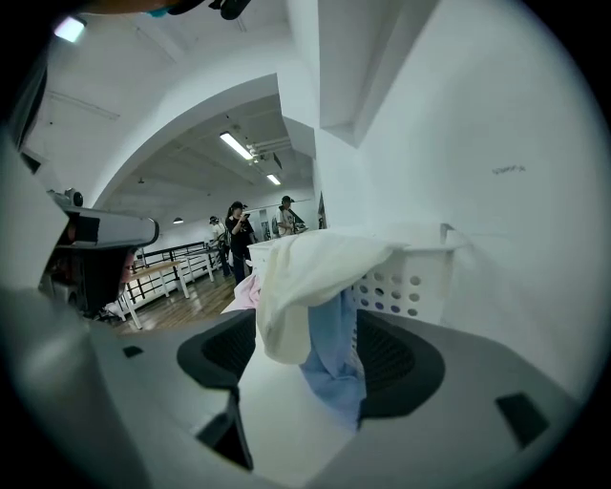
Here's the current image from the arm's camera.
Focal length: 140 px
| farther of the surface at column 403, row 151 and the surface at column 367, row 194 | The surface at column 367, row 194 |
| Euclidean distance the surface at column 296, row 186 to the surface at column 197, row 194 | 3.81 meters |
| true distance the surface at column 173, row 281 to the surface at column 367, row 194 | 4.17 meters |
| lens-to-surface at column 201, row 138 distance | 2.16 meters |
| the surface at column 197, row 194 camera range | 4.56 meters |
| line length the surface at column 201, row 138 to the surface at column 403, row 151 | 3.54 meters |
